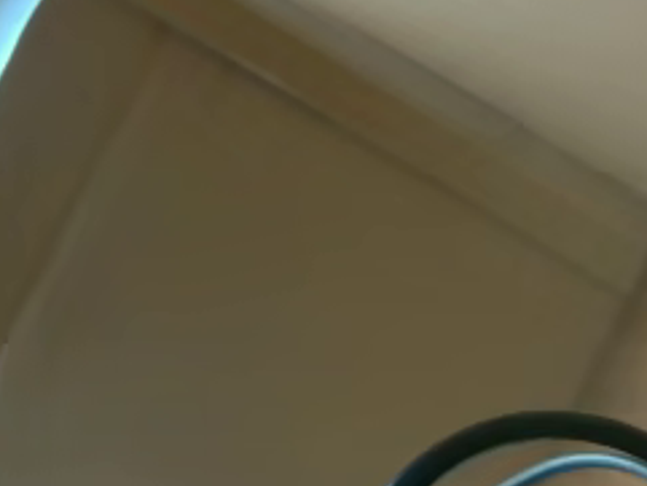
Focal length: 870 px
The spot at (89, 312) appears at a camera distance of 96.3 cm.
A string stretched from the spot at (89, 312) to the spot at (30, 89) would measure 25.5 cm.
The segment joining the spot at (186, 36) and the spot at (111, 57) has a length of 8.7 cm.
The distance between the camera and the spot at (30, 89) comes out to 98.3 cm.
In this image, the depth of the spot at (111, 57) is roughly 99.4 cm.
